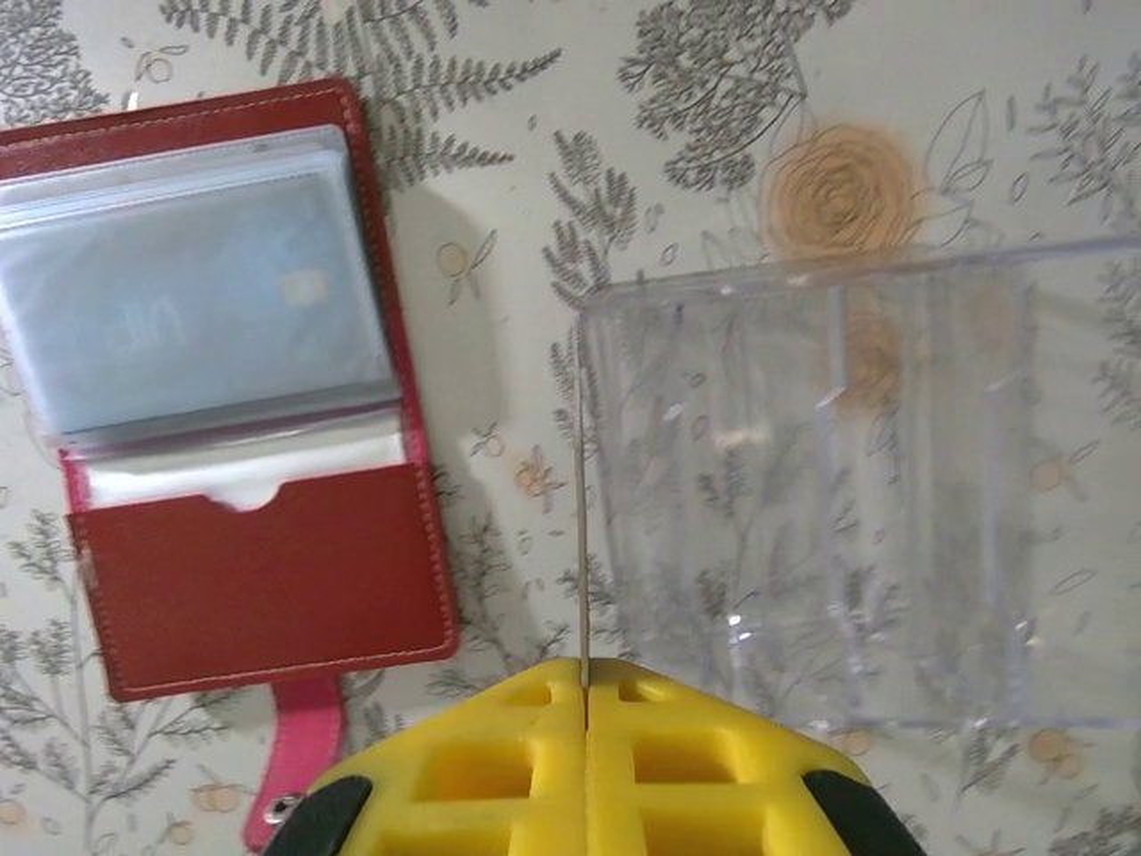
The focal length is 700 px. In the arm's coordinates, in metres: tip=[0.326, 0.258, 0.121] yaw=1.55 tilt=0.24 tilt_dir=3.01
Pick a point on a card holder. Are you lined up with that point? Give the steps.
Card holder: pixel (255, 516)
Spot straight below the gripper: (568, 476)
Offset right in the image: about -0.088 m
Offset up in the image: about -0.009 m
Image right, in the arm's axes = (cos(yaw), sin(yaw)) = (cos(1.55), sin(1.55)) = (0.021, 1.000)
Image up, in the arm's axes = (-sin(yaw), cos(yaw)) = (-1.000, 0.021)
Move = offset right * image right + offset up * image up = -0.088 * (0.021, 1.000) + (-0.009) * (-1.000, 0.021) = (0.007, -0.088) m
New position = tip + move = (0.326, 0.258) + (0.007, -0.088) = (0.333, 0.170) m
Distance to move = sqrt(0.007^2 + (-0.088)^2) = 0.088 m
Lined up (within 0.02 m)? 0.088 >= 0.02, so no
